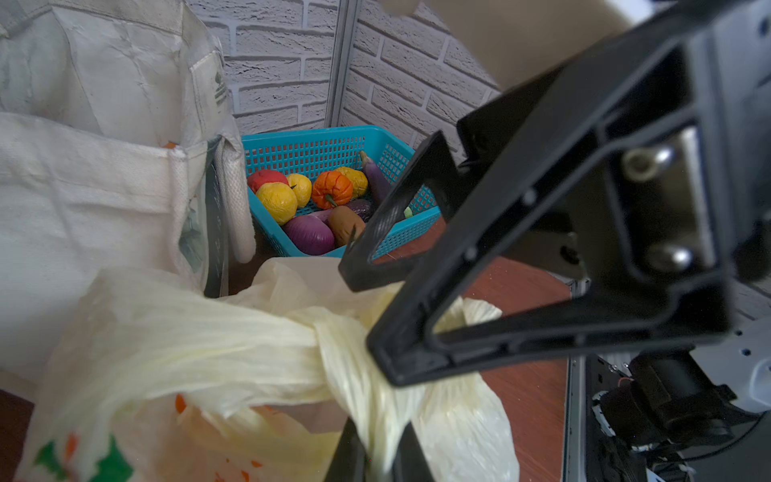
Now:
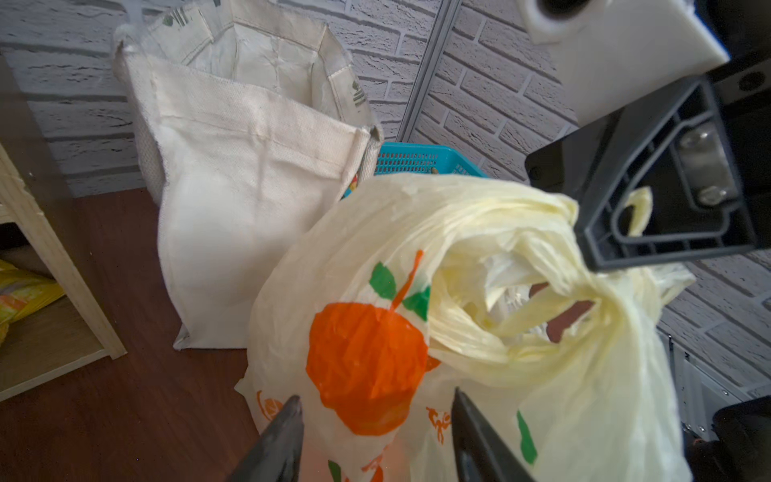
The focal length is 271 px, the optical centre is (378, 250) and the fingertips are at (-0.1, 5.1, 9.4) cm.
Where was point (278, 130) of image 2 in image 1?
[58, 165]
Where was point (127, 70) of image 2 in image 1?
out of view
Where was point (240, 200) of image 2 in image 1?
[51, 256]
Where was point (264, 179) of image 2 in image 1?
[72, 227]
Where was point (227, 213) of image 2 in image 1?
[36, 274]
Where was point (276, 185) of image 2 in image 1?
[95, 230]
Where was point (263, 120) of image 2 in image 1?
[30, 155]
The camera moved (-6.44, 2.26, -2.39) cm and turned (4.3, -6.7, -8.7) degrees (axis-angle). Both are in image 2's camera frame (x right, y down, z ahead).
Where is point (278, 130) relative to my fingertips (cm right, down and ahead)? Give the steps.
Match in image 1: (58, 165)
Lens distortion: small
Without the rotation = (58, 165) rotated by (-4.3, 6.7, 8.7) degrees = (143, 156)
Shift in x = 143 - 278 = -135 px
Pixels from centre = 143 - 378 = -235 px
Depth = (focal length × move right - pixels from centre × move ahead) / shift = (271 × (-6.44) - (-235) × (-2.39)) / (-135) = (-1745.24 - 561.65) / (-135) = -2306.89 / (-135) = 17.1 cm
Right of the camera ≈ -6.3 cm
Down from the camera ≈ -7.1 cm
Offset = (right, down, depth) - fingertips = (-6.3, -7.1, 17.1) - (-0.1, 5.1, 9.4) = (-6.2, -12.2, 7.7) cm
Would the fingertips close on that exact spot? no
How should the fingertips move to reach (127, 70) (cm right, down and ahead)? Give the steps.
Match in image 1: out of view, so can't triangulate
Depth ≈ 12.9 cm
Right of the camera ≈ -12.0 cm
Down from the camera ≈ -8.0 cm
Offset = (right, down, depth) - fingertips = (-12.0, -8.0, 12.9) - (-0.1, 5.1, 9.4) = (-11.9, -13.1, 3.5) cm
Would the fingertips close on that exact spot? no
